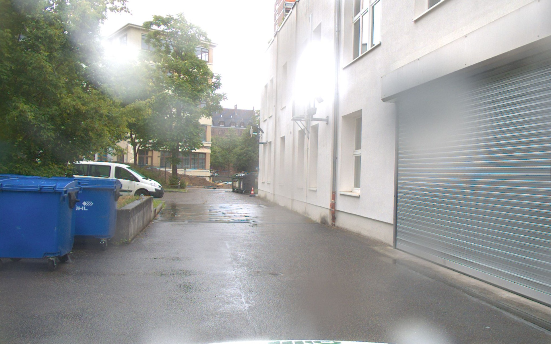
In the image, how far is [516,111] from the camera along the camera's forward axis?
21.9 ft

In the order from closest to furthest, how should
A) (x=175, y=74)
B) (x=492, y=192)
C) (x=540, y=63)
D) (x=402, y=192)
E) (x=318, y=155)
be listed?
(x=540, y=63), (x=492, y=192), (x=402, y=192), (x=318, y=155), (x=175, y=74)

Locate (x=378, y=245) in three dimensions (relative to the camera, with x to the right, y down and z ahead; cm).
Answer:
(228, 169, 1073)

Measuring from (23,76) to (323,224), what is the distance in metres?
9.57

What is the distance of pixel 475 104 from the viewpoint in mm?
7682

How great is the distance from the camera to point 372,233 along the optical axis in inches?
473

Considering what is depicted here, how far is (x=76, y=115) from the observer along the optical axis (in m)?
12.5

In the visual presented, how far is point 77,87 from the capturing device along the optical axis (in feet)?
42.8

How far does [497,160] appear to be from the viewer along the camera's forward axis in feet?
23.4

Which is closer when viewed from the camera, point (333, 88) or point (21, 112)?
point (21, 112)

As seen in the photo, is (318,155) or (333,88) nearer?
(333,88)

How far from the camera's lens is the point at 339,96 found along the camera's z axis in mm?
14820

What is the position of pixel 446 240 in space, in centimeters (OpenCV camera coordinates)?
(306, 126, 855)

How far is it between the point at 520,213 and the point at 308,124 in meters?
11.7

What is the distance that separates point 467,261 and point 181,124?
109 feet

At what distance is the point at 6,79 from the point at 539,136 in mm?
10892

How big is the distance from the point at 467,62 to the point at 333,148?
7779 mm

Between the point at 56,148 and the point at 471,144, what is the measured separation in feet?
39.0

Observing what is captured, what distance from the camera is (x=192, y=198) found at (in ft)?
90.2

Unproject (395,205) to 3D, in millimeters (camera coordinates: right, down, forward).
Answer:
(2636, 795, 10613)

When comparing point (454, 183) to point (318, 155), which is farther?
point (318, 155)

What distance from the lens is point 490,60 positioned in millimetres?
6822

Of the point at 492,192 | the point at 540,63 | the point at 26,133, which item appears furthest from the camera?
the point at 26,133
